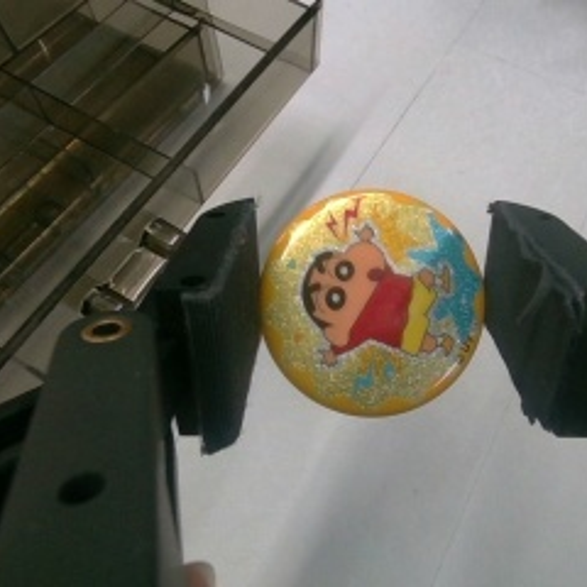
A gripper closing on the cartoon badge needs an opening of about 3.9 cm.
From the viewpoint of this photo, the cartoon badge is 9.3 cm away.
